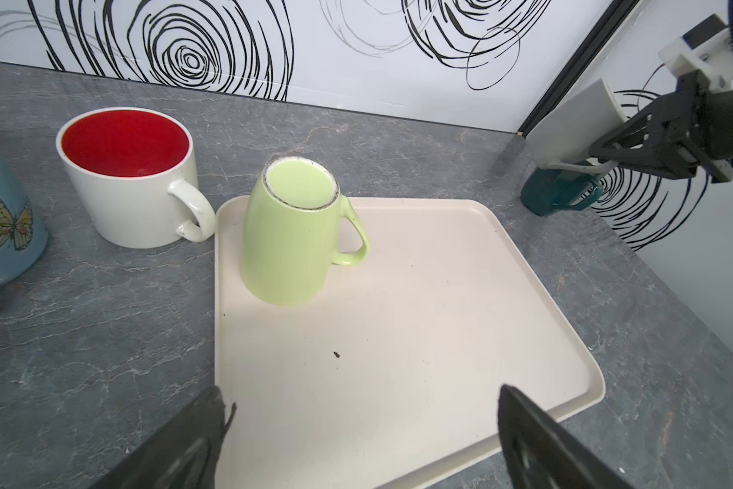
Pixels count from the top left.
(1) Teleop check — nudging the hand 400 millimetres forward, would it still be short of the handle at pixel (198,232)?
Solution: No
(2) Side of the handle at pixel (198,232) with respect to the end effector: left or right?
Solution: Left
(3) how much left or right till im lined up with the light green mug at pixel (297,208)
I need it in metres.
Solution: 0.045 metres to the left
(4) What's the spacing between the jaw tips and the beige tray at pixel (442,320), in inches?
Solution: 9.2 inches
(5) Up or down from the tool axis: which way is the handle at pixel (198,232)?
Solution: Down
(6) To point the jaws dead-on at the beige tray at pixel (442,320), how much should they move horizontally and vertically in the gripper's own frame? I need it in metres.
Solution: 0.084 metres to the right / 0.132 metres down
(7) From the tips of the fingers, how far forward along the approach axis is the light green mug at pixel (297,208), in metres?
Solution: 0.125 metres
